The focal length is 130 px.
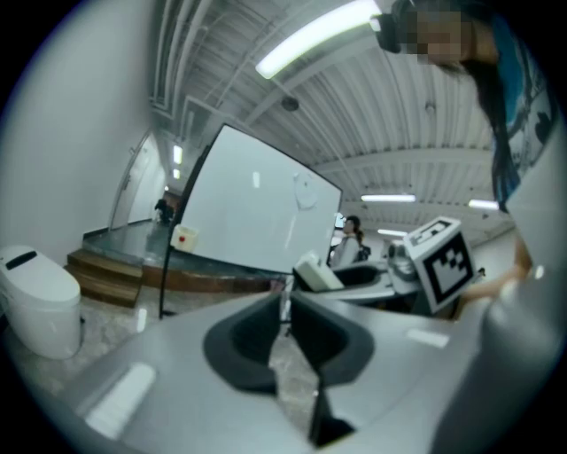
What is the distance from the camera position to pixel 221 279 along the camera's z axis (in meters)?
1.819

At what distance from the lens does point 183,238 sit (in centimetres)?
58.9

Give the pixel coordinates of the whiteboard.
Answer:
[252,213]

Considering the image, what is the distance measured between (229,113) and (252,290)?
310.2 centimetres

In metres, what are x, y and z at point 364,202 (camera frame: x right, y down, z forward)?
(2.291, -0.692, 3.474)

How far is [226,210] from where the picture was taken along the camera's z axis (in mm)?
780

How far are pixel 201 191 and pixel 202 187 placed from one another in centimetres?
2.8

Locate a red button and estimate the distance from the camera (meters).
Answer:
(182,238), 0.586 meters

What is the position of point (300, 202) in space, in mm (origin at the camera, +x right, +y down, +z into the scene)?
(125, -188, 1025)

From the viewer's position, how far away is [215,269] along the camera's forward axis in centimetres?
195.8

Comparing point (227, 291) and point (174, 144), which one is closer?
point (227, 291)

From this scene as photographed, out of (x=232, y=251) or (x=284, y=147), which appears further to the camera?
(x=284, y=147)

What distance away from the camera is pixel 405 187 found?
7.395ft

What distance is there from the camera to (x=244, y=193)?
82.8 centimetres

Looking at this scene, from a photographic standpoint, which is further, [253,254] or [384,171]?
[384,171]

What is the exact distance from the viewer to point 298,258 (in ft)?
3.376

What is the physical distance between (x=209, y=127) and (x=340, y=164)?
2.676m

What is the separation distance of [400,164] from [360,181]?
101.5cm

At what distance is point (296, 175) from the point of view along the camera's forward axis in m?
1.007
